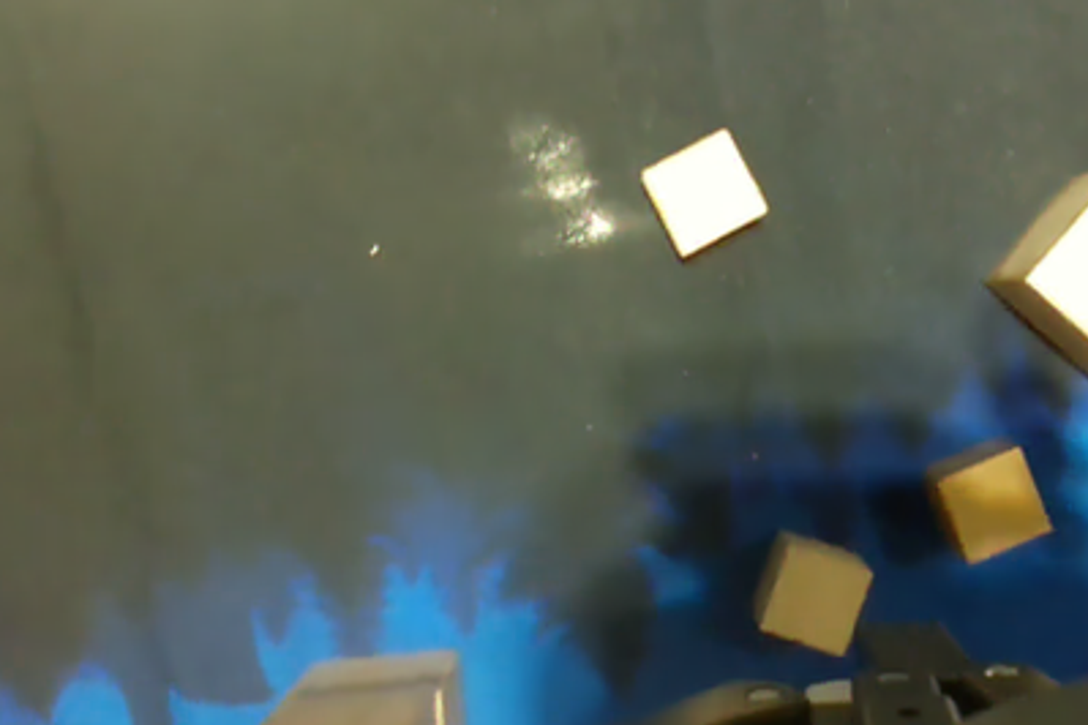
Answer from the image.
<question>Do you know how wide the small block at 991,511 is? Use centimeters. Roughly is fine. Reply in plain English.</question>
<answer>A grasp on the small block at 991,511 requires a jaw opening of about 3 cm.</answer>
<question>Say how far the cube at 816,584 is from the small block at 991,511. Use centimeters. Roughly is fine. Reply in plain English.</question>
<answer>The cube at 816,584 and the small block at 991,511 are 6 cm apart.</answer>
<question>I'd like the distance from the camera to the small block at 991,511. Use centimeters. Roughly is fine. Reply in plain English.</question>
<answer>In this image, the depth of the small block at 991,511 is roughly 41 cm.</answer>
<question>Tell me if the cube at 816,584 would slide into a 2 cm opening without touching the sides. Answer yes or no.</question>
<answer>no</answer>
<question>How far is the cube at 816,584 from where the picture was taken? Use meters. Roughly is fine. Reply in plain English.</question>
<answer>The cube at 816,584 lies at roughly 0.40 m from the camera.</answer>
